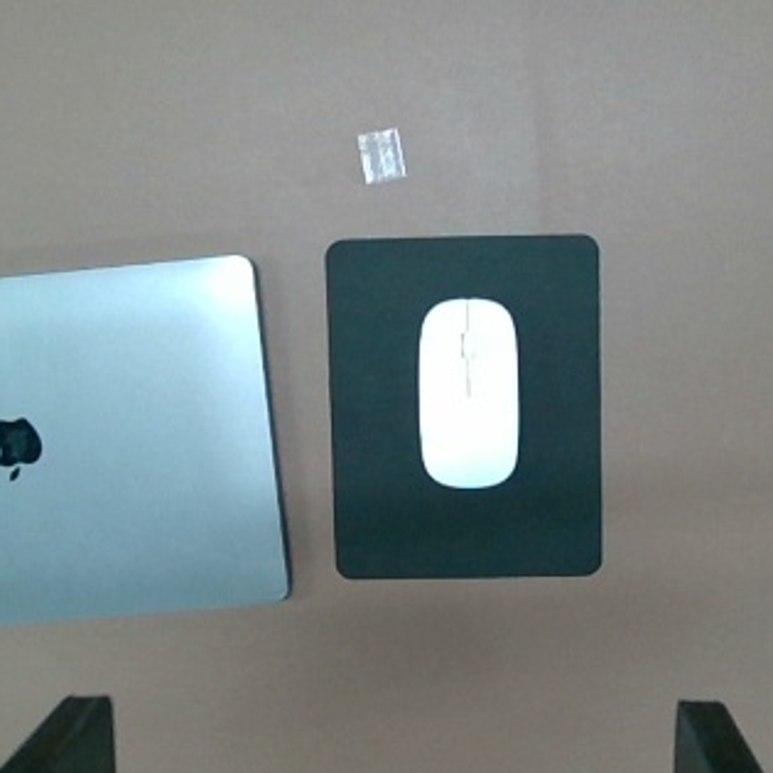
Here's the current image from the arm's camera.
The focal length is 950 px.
physical length of the mouse (centimetres)	11.3
grip width for the mouse (centimetres)	5.8
camera-to-mouse distance (centimetres)	56.5
